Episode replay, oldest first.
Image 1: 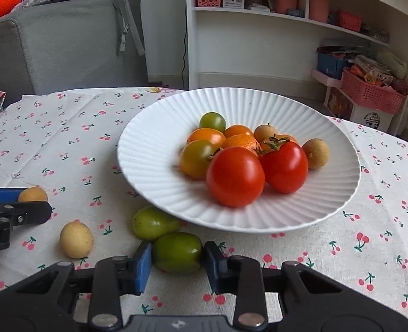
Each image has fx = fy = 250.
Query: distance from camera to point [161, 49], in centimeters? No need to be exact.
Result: 112
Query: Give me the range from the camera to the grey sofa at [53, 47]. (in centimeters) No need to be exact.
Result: 42
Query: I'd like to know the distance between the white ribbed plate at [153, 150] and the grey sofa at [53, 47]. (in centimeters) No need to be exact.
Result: 43
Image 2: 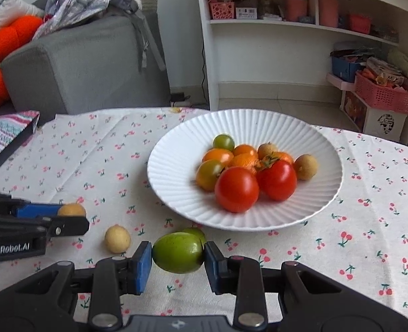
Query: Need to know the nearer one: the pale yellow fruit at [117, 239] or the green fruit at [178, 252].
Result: green fruit
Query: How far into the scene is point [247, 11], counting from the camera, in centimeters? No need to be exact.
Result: 95
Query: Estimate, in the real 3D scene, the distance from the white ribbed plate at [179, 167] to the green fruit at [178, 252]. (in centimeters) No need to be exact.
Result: 16
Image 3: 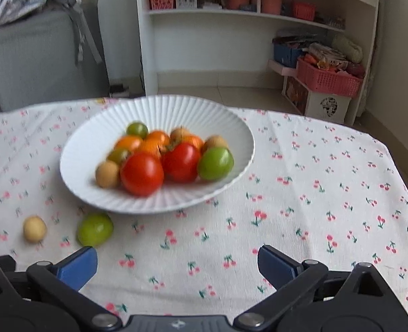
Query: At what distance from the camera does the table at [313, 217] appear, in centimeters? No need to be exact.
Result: 23
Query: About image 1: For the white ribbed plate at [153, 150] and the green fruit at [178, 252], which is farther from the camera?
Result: white ribbed plate
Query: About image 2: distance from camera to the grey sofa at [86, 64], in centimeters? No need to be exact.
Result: 53
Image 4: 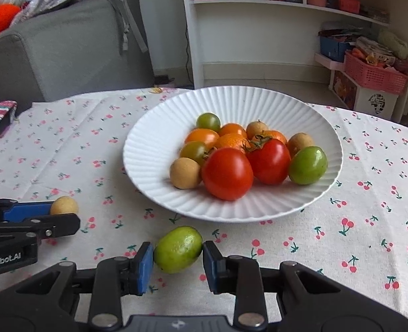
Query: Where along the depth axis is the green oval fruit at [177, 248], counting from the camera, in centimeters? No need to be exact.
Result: 13
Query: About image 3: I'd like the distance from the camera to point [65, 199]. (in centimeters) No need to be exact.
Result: 24
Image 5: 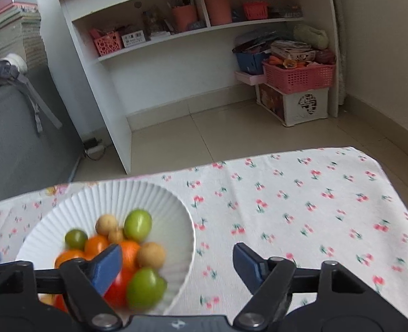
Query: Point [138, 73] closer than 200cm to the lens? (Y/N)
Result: Y
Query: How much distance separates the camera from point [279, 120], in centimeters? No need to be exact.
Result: 109
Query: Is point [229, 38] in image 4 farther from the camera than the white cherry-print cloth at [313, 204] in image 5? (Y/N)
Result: Y
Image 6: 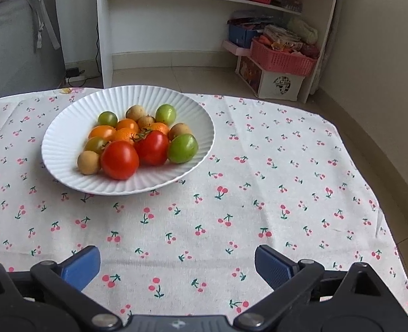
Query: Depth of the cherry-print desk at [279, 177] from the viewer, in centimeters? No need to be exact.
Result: 31
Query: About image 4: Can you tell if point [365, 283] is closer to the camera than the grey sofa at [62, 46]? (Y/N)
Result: Y
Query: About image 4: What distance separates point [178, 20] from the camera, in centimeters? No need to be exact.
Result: 105
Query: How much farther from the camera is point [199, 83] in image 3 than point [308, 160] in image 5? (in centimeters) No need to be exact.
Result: 101
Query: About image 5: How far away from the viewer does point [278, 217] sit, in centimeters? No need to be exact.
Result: 25
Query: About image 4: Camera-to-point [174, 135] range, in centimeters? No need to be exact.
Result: 27
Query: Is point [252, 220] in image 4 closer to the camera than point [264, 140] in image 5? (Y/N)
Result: Y
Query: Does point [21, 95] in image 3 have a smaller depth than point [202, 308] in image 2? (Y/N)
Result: N
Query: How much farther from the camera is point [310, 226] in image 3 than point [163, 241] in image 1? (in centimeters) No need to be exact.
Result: 8
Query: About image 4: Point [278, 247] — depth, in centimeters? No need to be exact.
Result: 18
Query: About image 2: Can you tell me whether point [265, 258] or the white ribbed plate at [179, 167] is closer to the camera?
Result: point [265, 258]
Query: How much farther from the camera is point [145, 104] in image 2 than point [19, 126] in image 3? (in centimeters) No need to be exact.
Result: 56
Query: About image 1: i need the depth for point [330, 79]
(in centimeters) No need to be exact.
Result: 102
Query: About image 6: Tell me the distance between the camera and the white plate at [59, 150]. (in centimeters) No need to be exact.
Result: 26
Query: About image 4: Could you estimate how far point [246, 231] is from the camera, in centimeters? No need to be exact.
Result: 20
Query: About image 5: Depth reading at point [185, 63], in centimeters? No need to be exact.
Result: 117
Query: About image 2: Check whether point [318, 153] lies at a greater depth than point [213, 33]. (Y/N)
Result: N
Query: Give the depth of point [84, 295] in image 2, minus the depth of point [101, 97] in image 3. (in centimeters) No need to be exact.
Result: -87
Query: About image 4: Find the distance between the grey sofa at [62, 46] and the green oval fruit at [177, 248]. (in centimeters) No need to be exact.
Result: 56
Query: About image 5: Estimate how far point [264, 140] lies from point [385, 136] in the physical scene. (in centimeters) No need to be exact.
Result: 55
